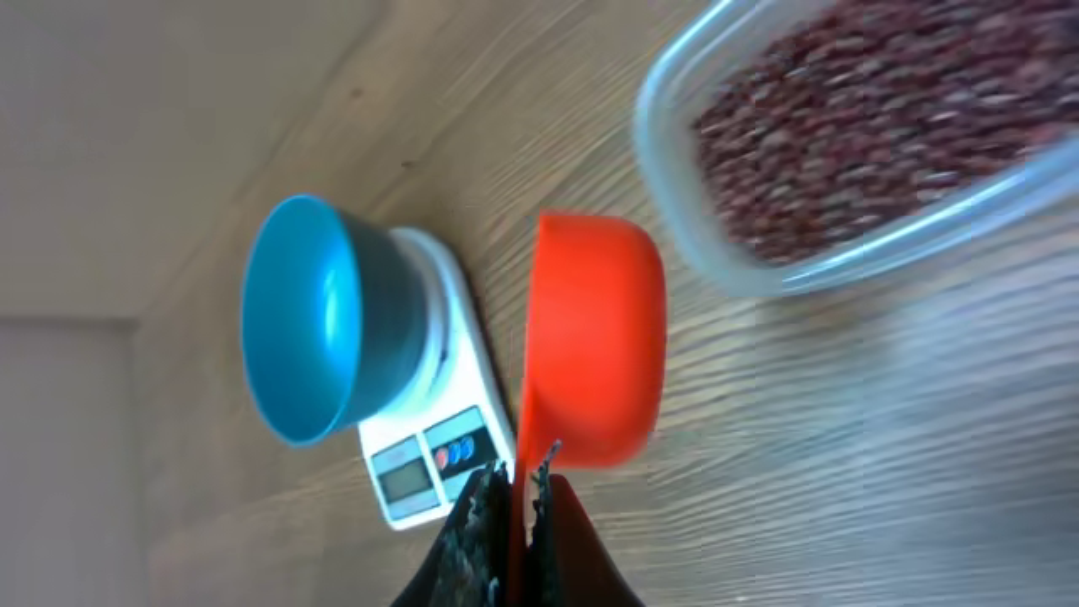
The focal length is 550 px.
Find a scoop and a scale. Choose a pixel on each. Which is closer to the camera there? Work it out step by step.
Scoop: pixel (597, 297), depth ≈ 10.5 cm
Scale: pixel (435, 435), depth ≈ 39.2 cm
Comparison: 10.5 < 39.2
Answer: scoop
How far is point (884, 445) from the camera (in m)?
0.235
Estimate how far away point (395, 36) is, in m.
0.476
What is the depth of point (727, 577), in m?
0.277
